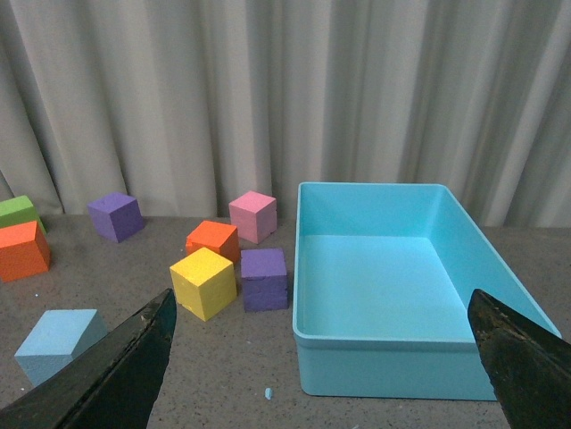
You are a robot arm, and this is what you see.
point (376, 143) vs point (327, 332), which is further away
point (376, 143)

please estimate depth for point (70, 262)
0.571 m

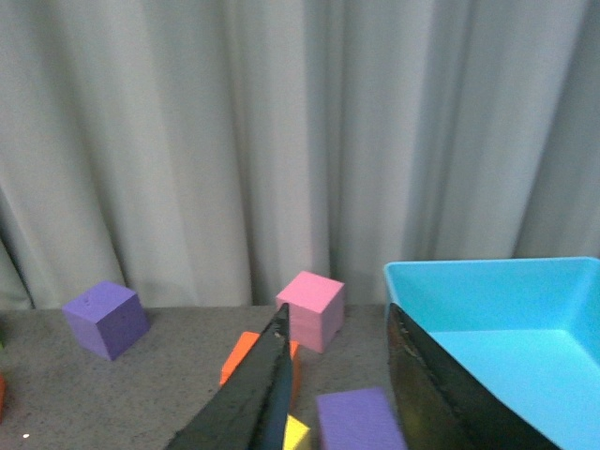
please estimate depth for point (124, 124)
0.413 m

